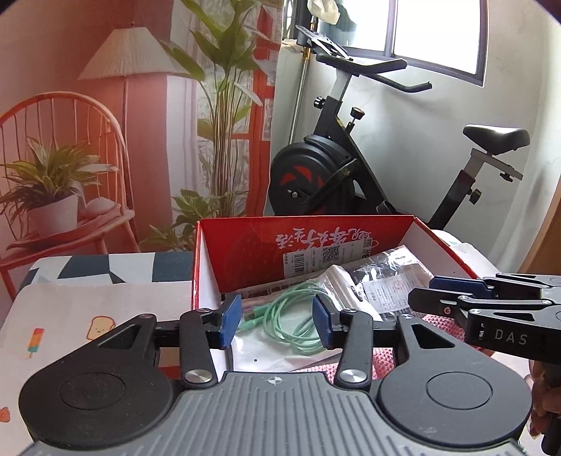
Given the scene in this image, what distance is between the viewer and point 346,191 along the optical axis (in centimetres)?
104.0

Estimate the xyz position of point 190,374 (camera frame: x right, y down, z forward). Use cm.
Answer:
(-2.3, 3.7, 6.0)

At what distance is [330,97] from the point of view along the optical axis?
3.056 ft

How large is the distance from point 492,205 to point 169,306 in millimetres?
1202

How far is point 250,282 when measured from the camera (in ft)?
1.157

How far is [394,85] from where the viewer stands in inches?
35.95

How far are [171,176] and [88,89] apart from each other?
345mm

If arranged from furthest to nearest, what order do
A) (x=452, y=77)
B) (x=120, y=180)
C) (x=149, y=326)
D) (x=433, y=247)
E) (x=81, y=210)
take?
(x=452, y=77) > (x=120, y=180) > (x=81, y=210) > (x=433, y=247) > (x=149, y=326)

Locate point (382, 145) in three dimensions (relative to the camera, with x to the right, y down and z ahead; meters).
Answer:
(0.516, -0.442, 1.133)

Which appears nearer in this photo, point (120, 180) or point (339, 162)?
point (120, 180)

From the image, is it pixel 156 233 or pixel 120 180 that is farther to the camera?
pixel 156 233

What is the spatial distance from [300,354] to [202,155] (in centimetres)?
63.8

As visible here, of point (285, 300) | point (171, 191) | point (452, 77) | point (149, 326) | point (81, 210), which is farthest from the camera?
point (452, 77)

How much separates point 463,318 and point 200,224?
0.268 metres

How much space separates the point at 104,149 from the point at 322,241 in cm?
54.2

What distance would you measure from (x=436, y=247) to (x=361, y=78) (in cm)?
110.1

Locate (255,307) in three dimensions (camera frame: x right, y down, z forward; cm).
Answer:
(-2.2, 7.9, 29.1)

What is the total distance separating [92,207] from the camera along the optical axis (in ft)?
1.767

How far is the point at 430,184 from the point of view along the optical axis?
1.010 metres

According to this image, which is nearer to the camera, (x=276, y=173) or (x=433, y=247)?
(x=433, y=247)

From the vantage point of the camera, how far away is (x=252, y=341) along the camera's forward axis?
0.851 feet

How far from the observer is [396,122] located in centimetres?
103.6

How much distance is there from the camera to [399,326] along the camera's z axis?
88mm
